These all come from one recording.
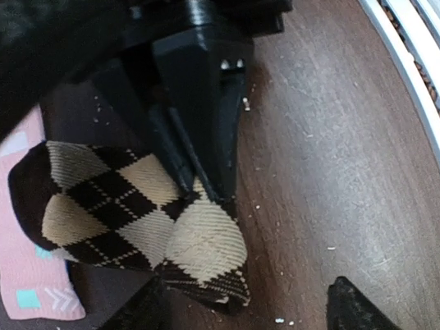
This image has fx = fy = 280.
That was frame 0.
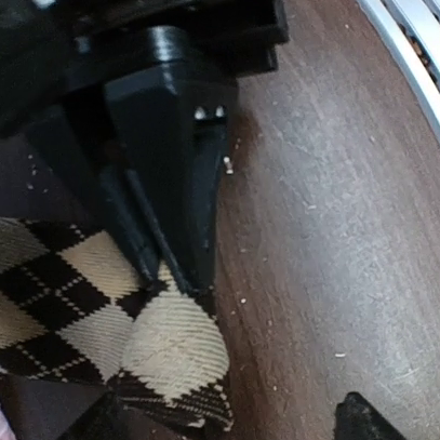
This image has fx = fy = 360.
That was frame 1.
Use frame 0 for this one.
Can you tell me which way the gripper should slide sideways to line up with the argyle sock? left
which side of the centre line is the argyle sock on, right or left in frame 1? left
